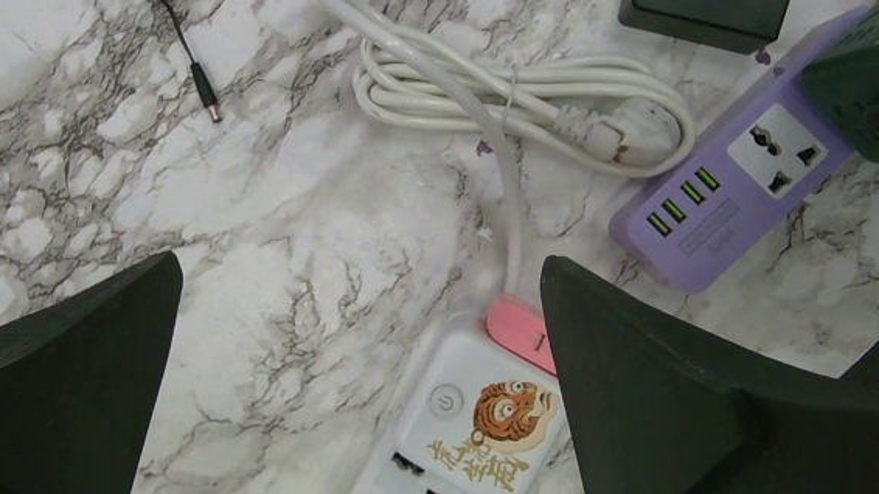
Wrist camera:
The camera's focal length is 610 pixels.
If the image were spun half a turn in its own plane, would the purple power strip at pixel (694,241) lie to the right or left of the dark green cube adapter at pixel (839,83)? right
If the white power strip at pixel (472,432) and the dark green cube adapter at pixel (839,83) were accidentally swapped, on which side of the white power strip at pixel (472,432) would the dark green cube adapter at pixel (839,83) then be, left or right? left
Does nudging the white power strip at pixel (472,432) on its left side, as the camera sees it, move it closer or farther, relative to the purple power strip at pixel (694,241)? closer
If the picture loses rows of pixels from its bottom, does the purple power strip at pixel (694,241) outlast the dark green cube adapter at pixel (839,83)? no
